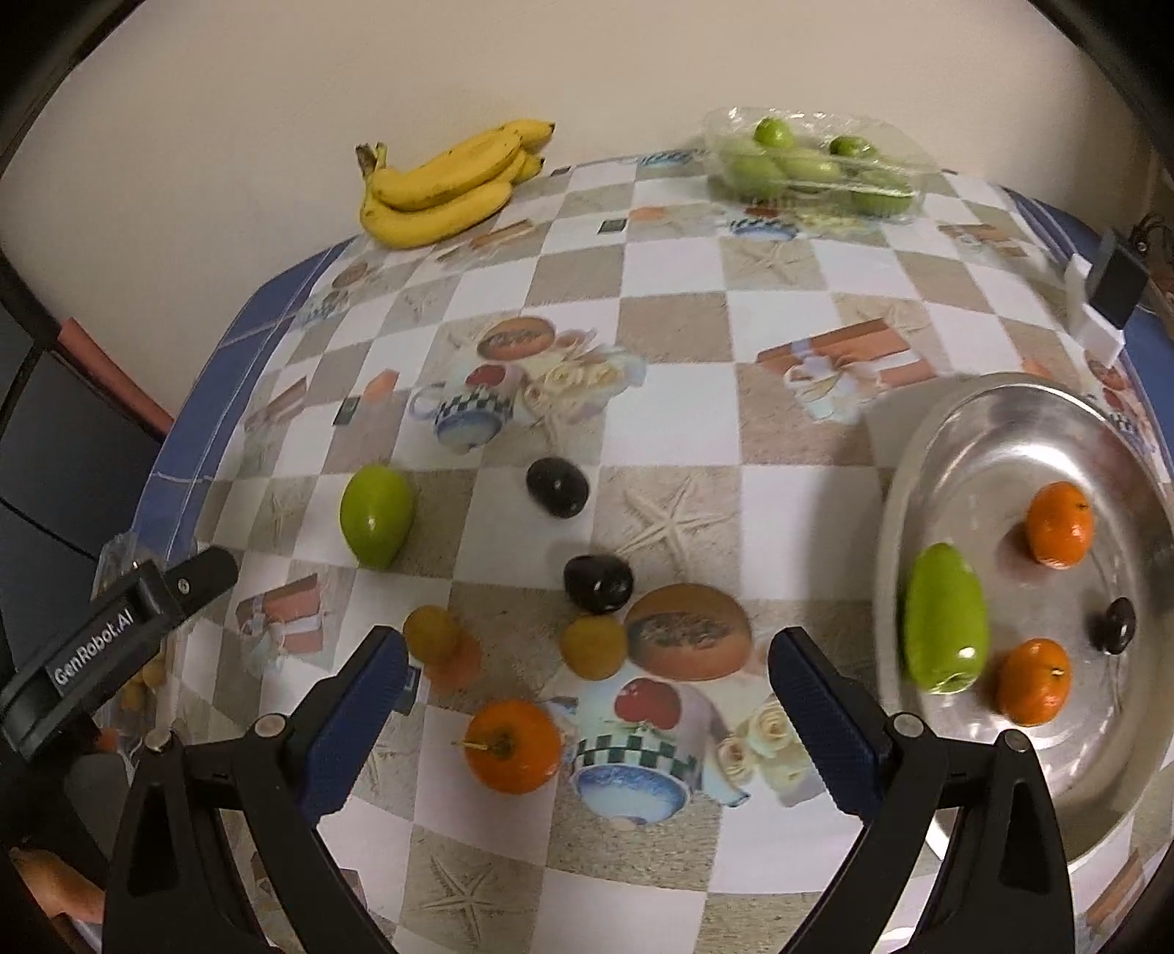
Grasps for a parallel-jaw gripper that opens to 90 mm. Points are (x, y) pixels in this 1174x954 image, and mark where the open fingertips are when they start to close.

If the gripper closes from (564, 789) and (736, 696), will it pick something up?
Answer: No

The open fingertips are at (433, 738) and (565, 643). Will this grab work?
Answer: No

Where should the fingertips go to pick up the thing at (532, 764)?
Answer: [[507, 675], [539, 815]]

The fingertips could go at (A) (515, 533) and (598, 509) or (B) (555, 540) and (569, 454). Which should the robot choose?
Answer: B

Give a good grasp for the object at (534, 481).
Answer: [[522, 523], [604, 466]]

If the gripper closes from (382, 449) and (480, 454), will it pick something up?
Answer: No

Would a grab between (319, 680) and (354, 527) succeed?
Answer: No

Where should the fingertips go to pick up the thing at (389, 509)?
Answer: [[334, 547], [455, 493]]

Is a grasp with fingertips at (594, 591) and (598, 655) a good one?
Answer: No

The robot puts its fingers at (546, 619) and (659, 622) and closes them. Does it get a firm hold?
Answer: Yes

